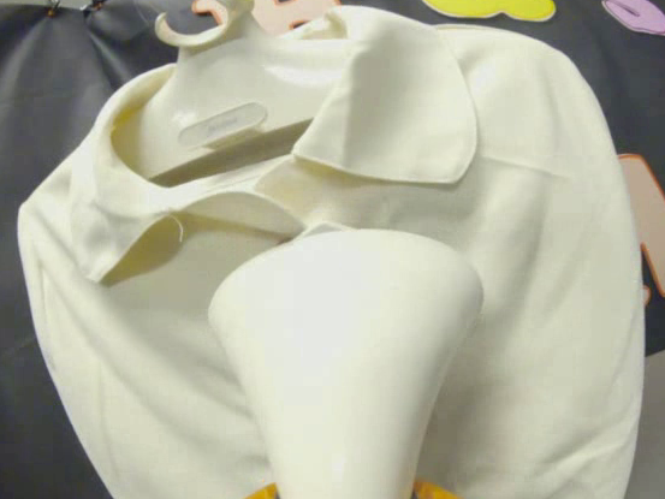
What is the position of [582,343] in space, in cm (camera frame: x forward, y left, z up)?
(16.8, -13.2, -5.2)

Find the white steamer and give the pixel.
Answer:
(342, 372)

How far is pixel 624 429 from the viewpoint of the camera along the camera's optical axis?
0.519 ft

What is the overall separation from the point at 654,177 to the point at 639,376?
565 mm

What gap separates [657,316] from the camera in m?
0.538

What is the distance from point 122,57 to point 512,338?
78.9cm

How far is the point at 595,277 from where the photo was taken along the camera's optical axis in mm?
174

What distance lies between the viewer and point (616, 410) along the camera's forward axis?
0.530 ft

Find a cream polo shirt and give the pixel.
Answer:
(534,263)

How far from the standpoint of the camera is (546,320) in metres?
0.173

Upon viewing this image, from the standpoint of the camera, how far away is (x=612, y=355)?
0.165m

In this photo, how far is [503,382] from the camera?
0.169 m

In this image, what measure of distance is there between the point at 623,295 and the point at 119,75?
79.3 centimetres

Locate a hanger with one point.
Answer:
(221,95)

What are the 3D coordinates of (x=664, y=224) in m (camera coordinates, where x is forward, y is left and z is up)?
(0.508, -0.594, 0.087)

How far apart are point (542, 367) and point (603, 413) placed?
2.33 inches

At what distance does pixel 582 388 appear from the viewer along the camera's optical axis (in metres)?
0.163
